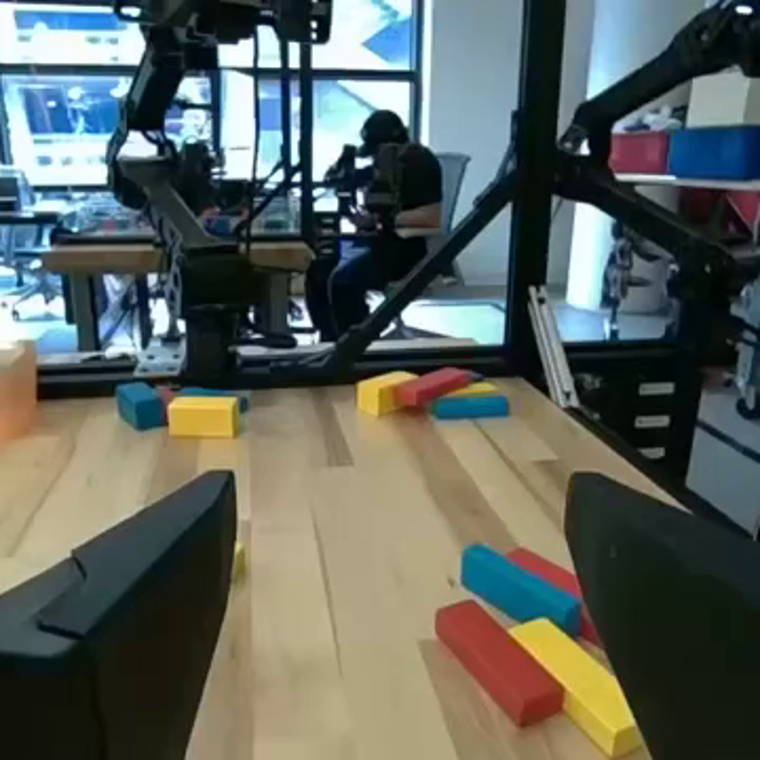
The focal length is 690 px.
How far should the jaws open to grab the red block near (499, 663) (millimeters)? Format: JSON -> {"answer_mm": 27}
If you measured the red block near (499, 663) with a tape, what would you get along its longest side (millimeters)? Format: JSON -> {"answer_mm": 73}
Hey, which is nearer the camera, the blue block near (518, 592) or the red block near (499, 663)? Format: JSON -> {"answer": "red block"}
Between the red block near (499, 663) and the blue block near (518, 592), what's the distance (millimeters)? Format: JSON -> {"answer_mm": 58}
